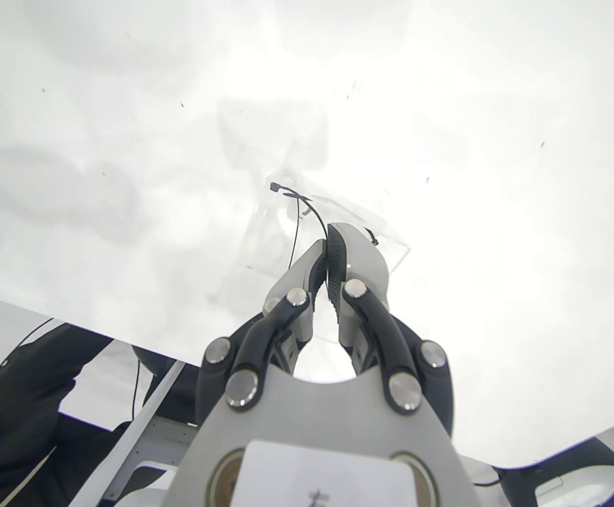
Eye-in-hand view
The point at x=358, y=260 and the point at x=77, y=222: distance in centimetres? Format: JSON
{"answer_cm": 21.4}
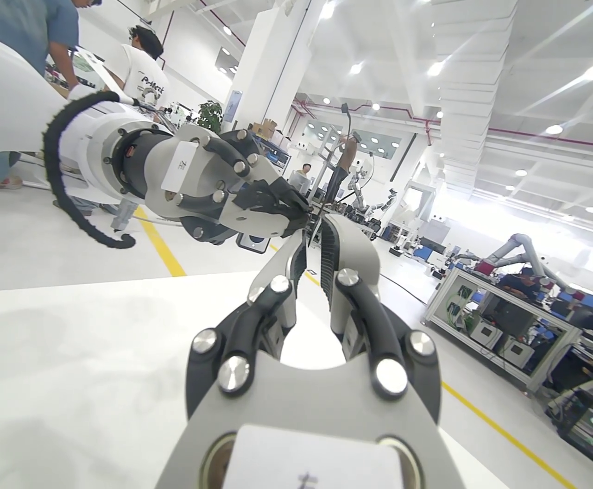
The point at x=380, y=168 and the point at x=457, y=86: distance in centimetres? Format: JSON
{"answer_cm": 297.9}
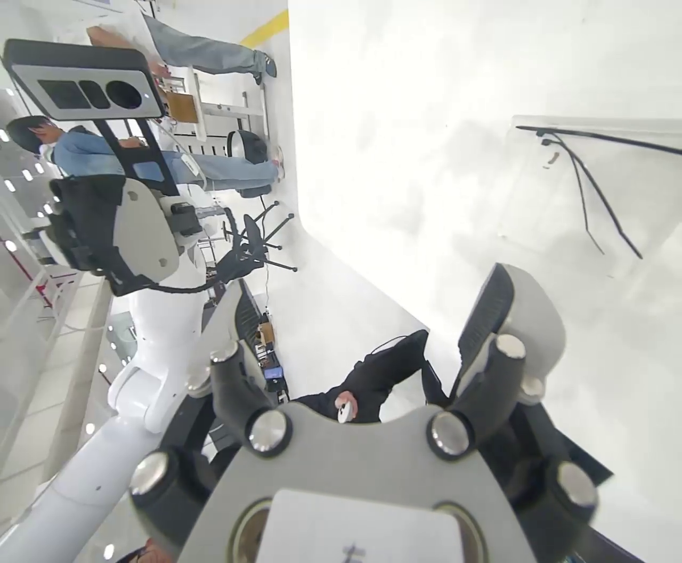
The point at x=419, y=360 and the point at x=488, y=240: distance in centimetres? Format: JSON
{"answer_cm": 83.3}
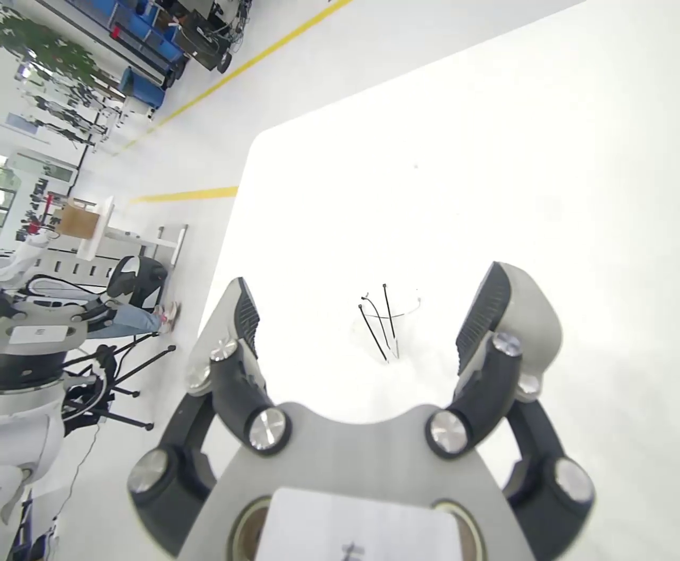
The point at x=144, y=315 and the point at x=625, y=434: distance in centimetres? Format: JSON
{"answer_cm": 294.8}
